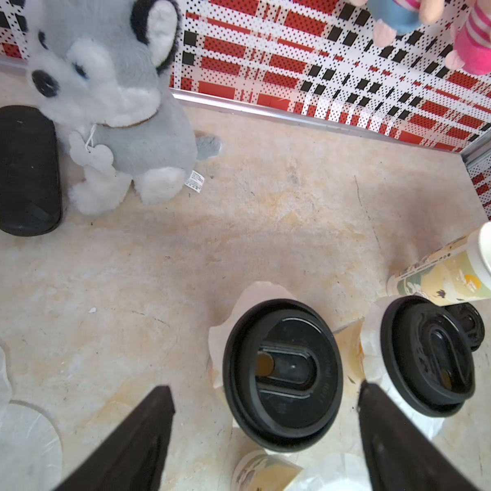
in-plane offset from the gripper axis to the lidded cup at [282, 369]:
right: 12 millimetres; down: 61 millimetres
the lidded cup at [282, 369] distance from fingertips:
88 millimetres
